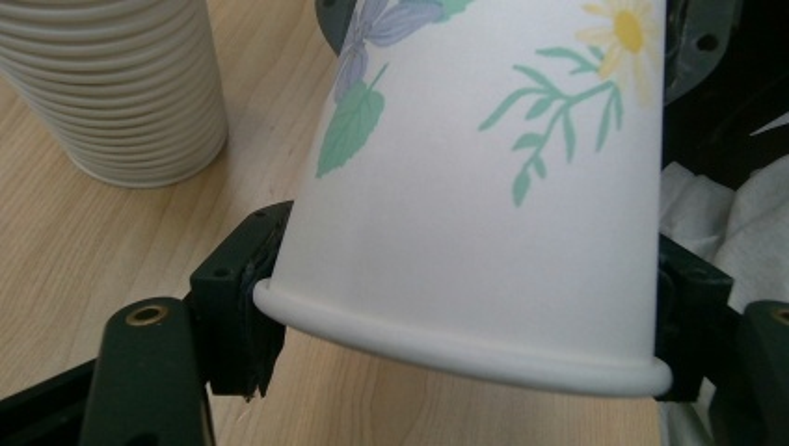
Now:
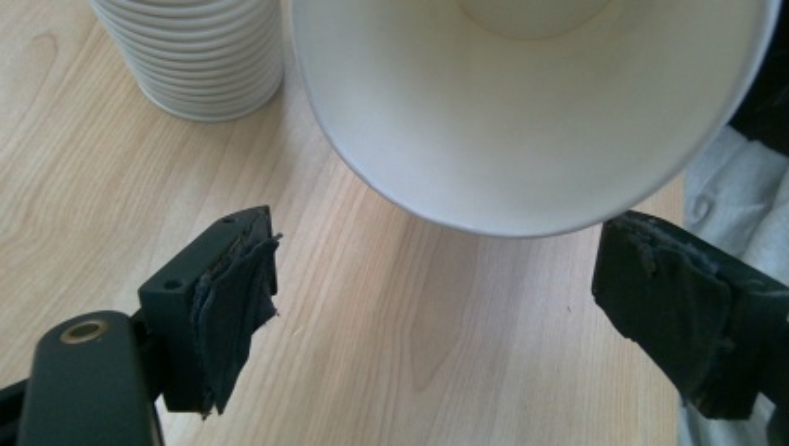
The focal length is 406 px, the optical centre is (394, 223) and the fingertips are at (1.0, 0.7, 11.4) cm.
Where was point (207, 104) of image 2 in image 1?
[142, 170]
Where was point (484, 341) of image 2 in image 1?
[451, 409]
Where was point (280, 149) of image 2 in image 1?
[223, 213]
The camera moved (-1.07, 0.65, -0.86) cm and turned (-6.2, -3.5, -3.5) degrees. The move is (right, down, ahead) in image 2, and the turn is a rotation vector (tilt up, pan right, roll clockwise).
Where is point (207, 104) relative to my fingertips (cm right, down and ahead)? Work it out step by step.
In image 1: (142, 170)
Lens distortion: small
Corrected for the turn = (142, 170) rotated by (6.2, 3.5, 3.5) degrees = (175, 113)
Shift in x = 175 - 207 = -32 px
Pixels from centre = 175 - 394 = -219 px
Depth = (focal length × move right - pixels from centre × move ahead) / shift = (406 × (-1.07) - (-219) × (-0.86)) / (-32) = (-434.42 - 188.34) / (-32) = -622.76 / (-32) = 19.5 cm
Right of the camera = (x - centre x) × depth / focal length = (207 - 394) × 19.5 / 406 = -9.0 cm
Down from the camera = (y - centre y) × depth / focal length = (104 - 223) × 19.5 / 406 = -5.7 cm
Offset = (right, down, depth) - fingertips = (-9.0, -5.7, 19.5) - (1.0, 0.7, 11.4) = (-10.0, -6.4, 8.1) cm
Between the fingers? no
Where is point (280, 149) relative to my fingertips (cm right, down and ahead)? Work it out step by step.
In image 1: (223, 213)
Lens distortion: small
Corrected for the turn = (223, 213) rotated by (6.2, 3.5, 3.5) degrees = (252, 160)
Shift in x = 252 - 280 = -28 px
Pixels from centre = 252 - 394 = -142 px
Depth = (focal length × move right - pixels from centre × move ahead) / shift = (406 × (-1.07) - (-142) × (-0.86)) / (-28) = (-434.42 - 122.12) / (-28) = -556.54 / (-28) = 19.9 cm
Right of the camera = (x - centre x) × depth / focal length = (280 - 394) × 19.9 / 406 = -5.6 cm
Down from the camera = (y - centre y) × depth / focal length = (149 - 223) × 19.9 / 406 = -3.6 cm
Offset = (right, down, depth) - fingertips = (-5.6, -3.6, 19.9) - (1.0, 0.7, 11.4) = (-6.6, -4.3, 8.5) cm
Between the fingers? no
